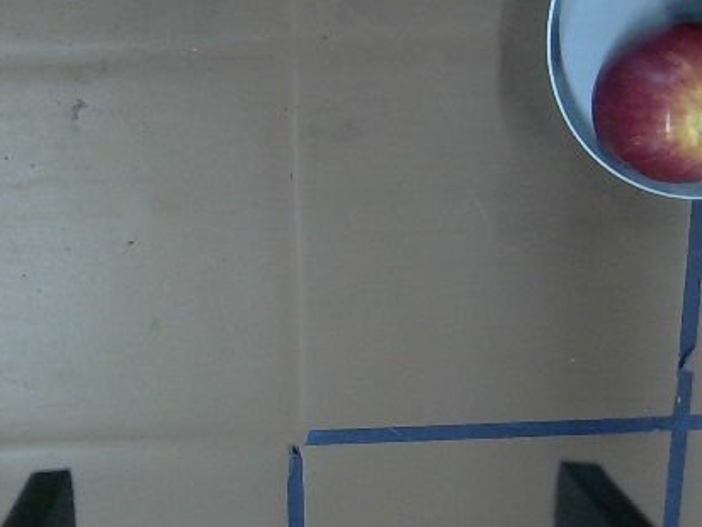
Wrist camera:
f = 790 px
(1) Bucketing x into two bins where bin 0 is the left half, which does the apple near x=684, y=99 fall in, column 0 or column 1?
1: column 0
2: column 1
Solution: 2
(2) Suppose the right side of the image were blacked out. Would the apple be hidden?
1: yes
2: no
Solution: 1
